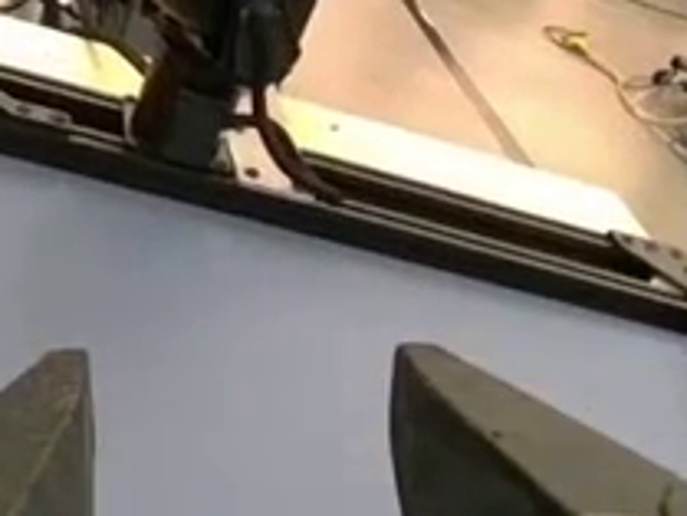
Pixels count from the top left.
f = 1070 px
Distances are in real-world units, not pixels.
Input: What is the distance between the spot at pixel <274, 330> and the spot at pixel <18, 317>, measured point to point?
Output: 13.7 cm
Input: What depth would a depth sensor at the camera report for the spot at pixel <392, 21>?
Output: 388.6 cm
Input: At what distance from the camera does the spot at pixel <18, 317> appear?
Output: 46.6 cm
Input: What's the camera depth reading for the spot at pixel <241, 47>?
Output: 56.5 cm
